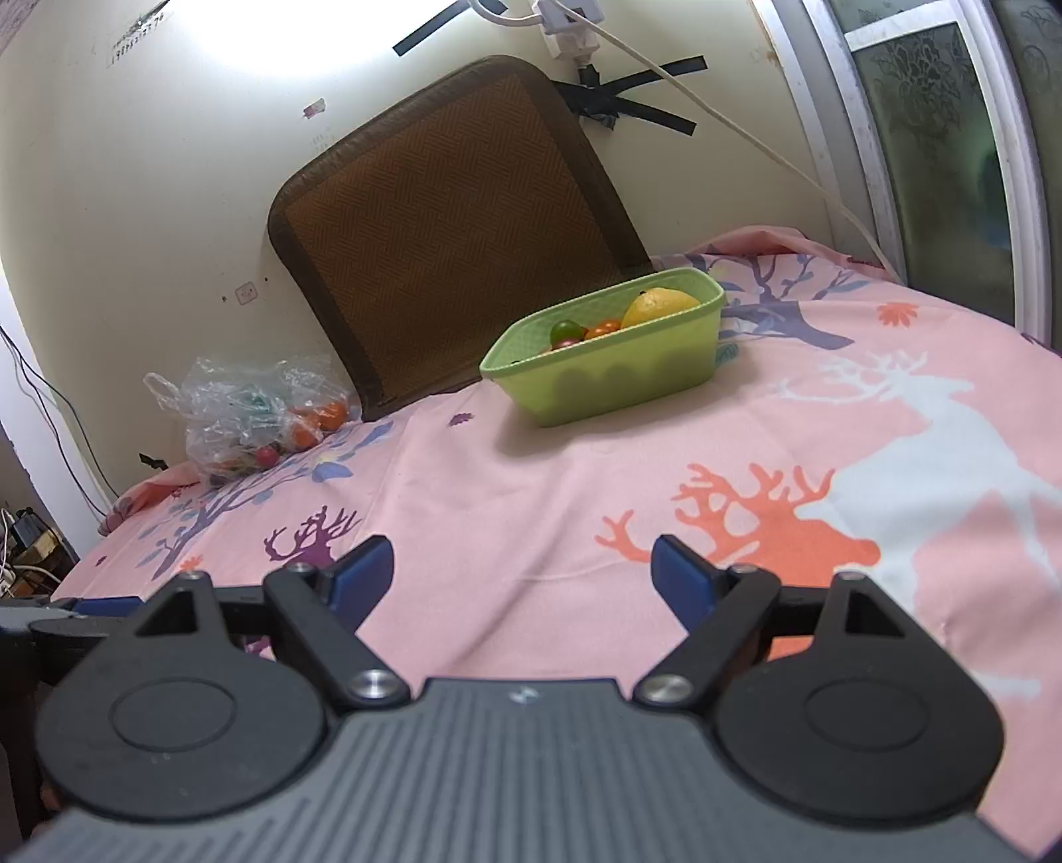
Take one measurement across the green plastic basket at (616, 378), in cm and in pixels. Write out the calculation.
Actual span ~ 15.1 cm
Edge pixels: (495, 384), (722, 315)
Span in pixels = sqrt((722 - 495)**2 + (384 - 315)**2) = 237 px
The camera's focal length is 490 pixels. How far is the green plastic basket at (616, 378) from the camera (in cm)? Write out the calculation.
Distance from the camera = focal length * actual span / span in pixels = 490 * 15.1 / 237 = 31.2 cm
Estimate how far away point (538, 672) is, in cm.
16.2
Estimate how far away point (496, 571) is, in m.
0.21
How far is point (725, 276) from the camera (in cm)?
48.7
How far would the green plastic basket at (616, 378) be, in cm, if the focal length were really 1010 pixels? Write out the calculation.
Distance from the camera = focal length * actual span / span in pixels = 1010 * 15.1 / 237 = 64.4 cm
